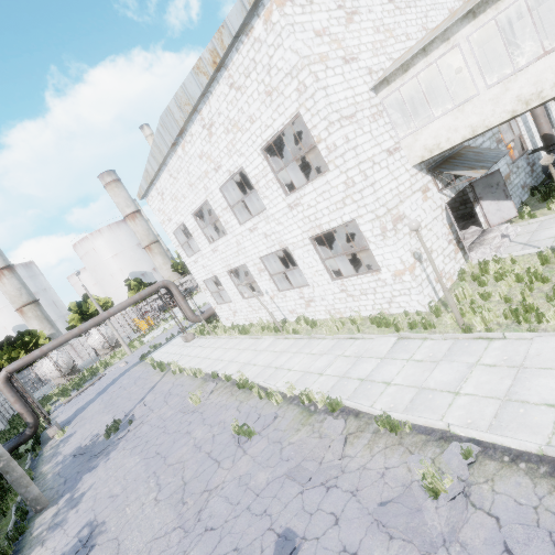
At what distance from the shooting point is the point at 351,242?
1029 inches

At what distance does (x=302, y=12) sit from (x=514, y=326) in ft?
35.9

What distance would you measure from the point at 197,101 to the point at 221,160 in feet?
8.24

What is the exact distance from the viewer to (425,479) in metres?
5.68

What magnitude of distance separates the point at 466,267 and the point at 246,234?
10358 millimetres

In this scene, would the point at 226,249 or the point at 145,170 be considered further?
the point at 145,170

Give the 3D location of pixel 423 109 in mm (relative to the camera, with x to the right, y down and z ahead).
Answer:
(7530, -8638, 17383)

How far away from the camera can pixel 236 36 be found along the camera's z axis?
1165 centimetres

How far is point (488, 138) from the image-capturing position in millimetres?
15587

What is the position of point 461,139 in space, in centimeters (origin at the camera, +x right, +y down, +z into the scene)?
(583, -436, 1056)

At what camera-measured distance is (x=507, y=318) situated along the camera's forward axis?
8.87m

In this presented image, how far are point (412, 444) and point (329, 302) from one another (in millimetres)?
9063

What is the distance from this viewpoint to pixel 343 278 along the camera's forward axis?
14.3 meters

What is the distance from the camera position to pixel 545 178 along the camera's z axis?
17957 mm

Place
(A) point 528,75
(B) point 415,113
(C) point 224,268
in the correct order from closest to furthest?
(A) point 528,75, (B) point 415,113, (C) point 224,268

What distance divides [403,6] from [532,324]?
13184 mm

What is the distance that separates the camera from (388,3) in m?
13.0

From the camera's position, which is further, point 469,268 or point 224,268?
point 224,268

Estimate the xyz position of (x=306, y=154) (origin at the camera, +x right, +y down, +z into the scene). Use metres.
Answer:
(2.18, -8.81, 25.01)

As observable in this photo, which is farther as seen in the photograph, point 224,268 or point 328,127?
point 224,268

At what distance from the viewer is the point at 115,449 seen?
16025 millimetres

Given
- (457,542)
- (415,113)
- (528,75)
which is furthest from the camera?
(415,113)

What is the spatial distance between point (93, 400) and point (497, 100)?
31.3 metres
